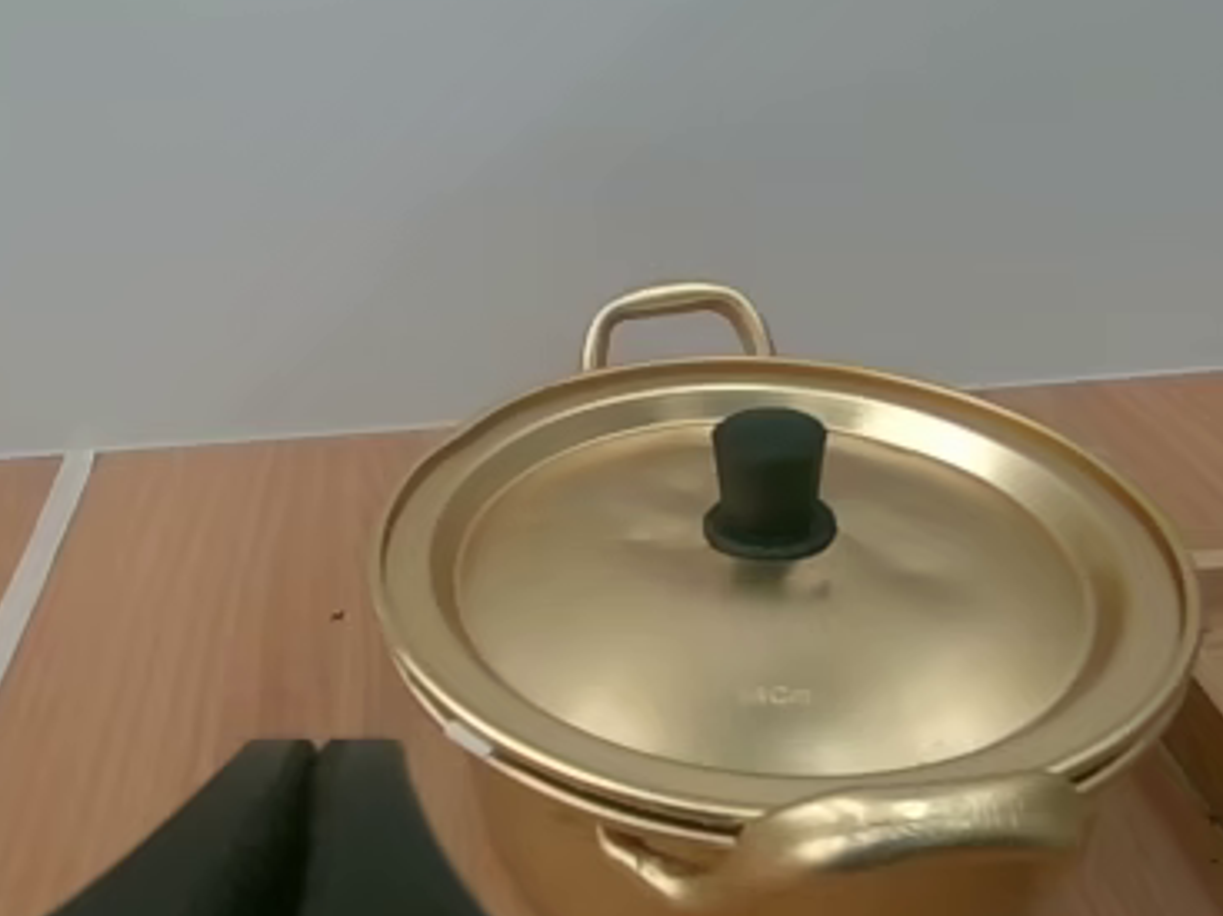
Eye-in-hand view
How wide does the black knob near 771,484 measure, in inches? My estimate is 0.8 inches.
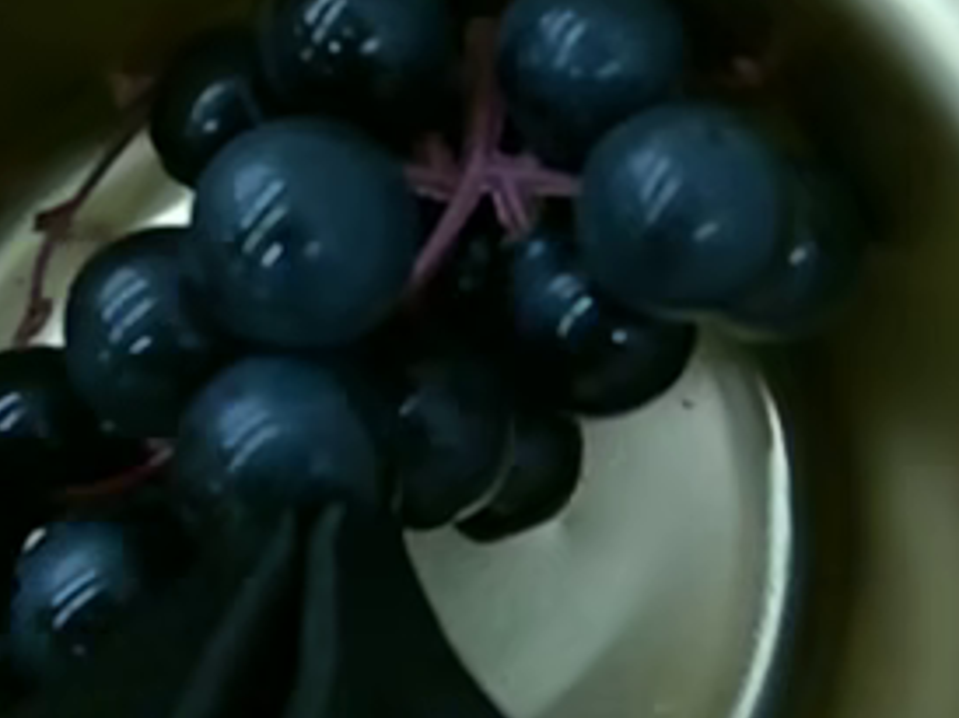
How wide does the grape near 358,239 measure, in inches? My estimate is 0.8 inches.
